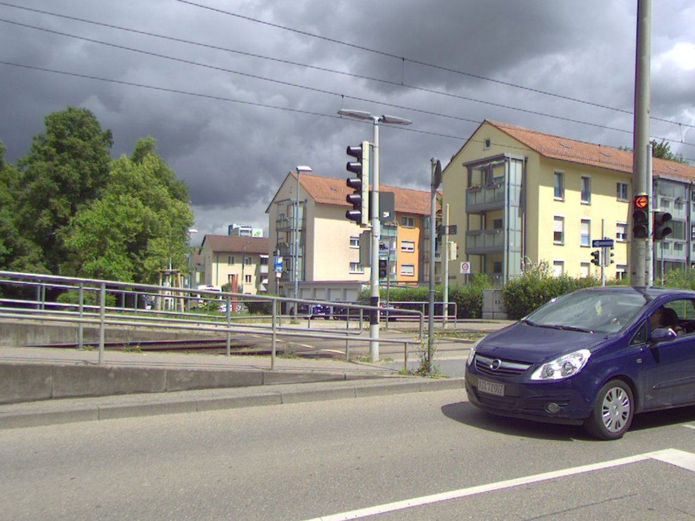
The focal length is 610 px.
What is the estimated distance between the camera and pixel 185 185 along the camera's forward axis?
7602 centimetres

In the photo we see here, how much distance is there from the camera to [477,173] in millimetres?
40532

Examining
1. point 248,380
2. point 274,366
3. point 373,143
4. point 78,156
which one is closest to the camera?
point 248,380

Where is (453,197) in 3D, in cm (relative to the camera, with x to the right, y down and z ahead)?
(733, -419, 4252)

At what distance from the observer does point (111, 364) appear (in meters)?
6.80

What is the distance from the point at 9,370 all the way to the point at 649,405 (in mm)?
6609

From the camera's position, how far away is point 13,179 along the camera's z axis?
66.7m

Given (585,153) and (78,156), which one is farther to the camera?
(78,156)

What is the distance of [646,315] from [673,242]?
3773 centimetres

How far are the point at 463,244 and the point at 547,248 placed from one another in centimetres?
511

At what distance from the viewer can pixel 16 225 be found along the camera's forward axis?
2215 inches

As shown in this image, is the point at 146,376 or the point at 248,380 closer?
the point at 146,376

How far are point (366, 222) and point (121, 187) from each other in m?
47.0

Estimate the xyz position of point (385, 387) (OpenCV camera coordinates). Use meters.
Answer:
(0.49, 1.57, 7.84)

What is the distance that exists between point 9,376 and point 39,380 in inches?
11.4

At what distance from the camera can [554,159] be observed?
37.5 m

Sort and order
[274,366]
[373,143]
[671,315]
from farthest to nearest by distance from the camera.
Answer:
[373,143] > [274,366] > [671,315]

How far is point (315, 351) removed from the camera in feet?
38.0

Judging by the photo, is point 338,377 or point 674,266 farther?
point 674,266

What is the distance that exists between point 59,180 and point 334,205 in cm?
2657

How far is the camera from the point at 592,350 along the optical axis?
6233mm

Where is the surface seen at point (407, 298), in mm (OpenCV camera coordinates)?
(3572, 2188, 36846)

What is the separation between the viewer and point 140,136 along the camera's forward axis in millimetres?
57542
